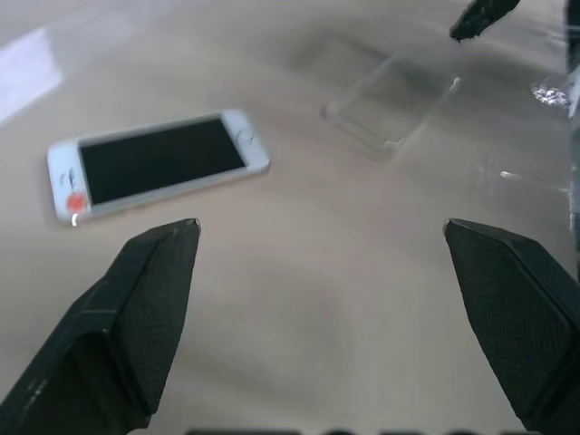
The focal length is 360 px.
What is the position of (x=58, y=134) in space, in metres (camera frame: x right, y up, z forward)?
(-0.135, 0.049, 0.205)

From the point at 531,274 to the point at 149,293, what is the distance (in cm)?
7.2

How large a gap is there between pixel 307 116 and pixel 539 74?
0.799 ft

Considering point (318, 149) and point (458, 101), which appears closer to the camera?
point (318, 149)

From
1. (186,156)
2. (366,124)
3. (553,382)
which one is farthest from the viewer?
(366,124)

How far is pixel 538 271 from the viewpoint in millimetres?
66

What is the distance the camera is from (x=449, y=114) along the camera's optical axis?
10.82 inches

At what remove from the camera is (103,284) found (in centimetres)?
6.5

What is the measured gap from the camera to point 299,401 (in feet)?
0.47

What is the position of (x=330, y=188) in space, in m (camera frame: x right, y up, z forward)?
(0.024, 0.018, 0.215)

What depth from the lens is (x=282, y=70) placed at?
0.909 feet

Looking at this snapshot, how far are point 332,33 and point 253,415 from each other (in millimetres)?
311

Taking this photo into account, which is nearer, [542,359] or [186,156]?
[542,359]

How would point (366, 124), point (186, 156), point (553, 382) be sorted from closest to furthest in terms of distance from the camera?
1. point (553, 382)
2. point (186, 156)
3. point (366, 124)

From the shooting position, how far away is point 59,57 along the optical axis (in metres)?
0.24

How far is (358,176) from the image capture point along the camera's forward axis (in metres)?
0.22

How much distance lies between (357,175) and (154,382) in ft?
0.59

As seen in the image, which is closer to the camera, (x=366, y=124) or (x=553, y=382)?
(x=553, y=382)

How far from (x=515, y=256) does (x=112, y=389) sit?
0.08m

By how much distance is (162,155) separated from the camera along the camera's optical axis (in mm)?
207

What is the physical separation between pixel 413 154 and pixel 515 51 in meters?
0.22

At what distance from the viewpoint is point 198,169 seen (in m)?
0.21

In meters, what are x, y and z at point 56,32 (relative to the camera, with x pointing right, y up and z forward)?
(-0.172, 0.138, 0.260)
